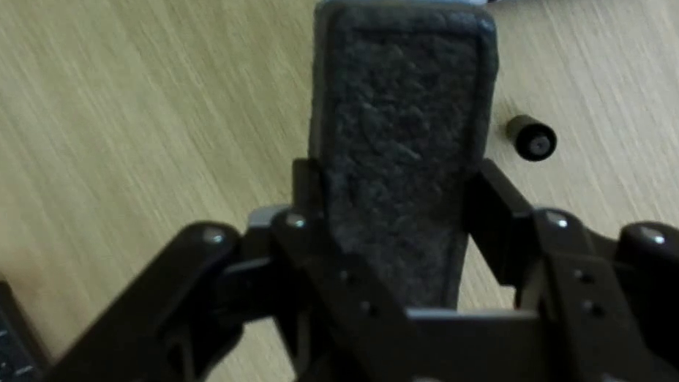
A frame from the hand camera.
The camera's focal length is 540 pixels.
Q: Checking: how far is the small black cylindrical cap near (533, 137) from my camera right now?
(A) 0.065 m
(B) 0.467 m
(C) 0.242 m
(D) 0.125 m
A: (C) 0.242 m
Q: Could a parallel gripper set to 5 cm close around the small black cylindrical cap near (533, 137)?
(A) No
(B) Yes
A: (B) Yes
